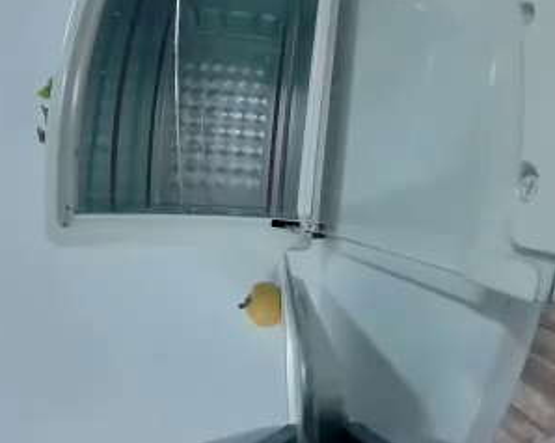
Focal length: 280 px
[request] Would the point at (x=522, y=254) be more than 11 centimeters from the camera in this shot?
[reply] no
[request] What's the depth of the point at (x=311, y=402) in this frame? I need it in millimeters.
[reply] approximately 79 millimeters
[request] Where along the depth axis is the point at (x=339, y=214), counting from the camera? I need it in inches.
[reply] approximately 9.9 inches
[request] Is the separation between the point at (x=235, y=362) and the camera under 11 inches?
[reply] no
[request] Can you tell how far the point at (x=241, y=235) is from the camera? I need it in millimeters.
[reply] approximately 258 millimeters
